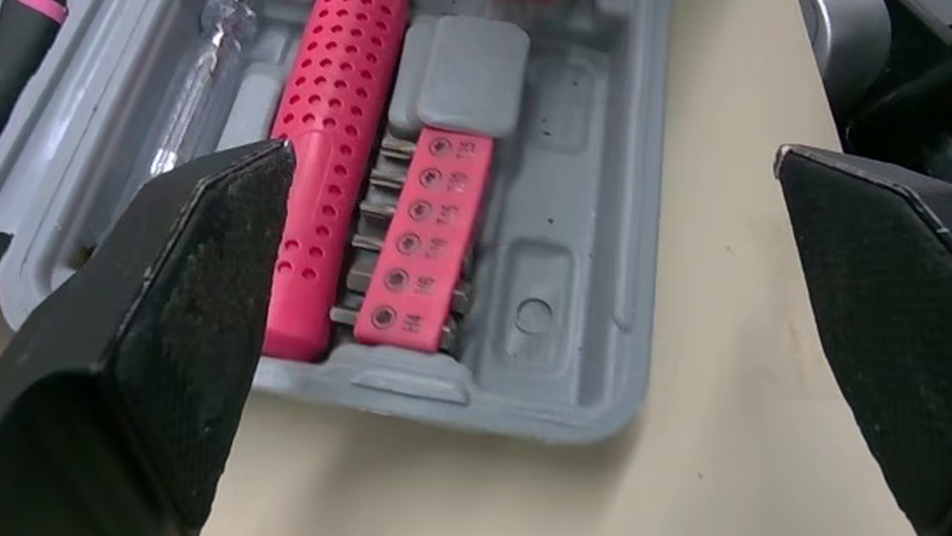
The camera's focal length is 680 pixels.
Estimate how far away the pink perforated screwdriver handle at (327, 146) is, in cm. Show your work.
True size: about 2.0 cm
Edge pixels: (273, 133), (368, 157)
Size in the image = sqrt((368 - 273)^2 + (157 - 133)^2) = 98 px
Distance = focal length * true size / size in the image = 680 * 2.0 / 98 = 13.9 cm
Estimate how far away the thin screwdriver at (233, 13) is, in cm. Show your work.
True size: about 1.3 cm
Edge pixels: (206, 4), (257, 21)
Size in the image = sqrt((257 - 206)^2 + (21 - 4)^2) = 54 px
Distance = focal length * true size / size in the image = 680 * 1.3 / 54 = 16.4 cm
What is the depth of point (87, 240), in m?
0.127
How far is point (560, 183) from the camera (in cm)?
15.0
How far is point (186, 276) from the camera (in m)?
0.064
